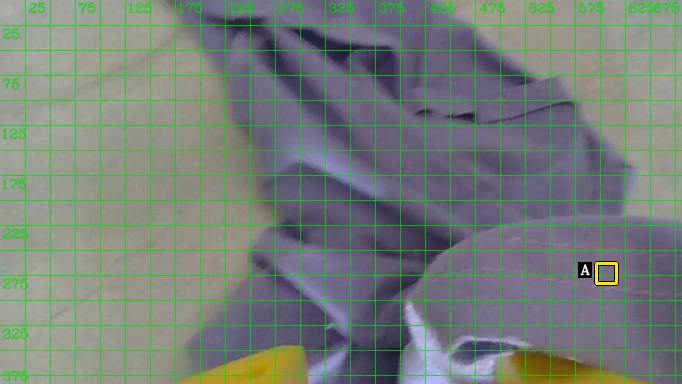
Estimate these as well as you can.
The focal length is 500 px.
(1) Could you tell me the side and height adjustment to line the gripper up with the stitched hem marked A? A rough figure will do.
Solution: 3 centimetres to the right, 2 centimetres up
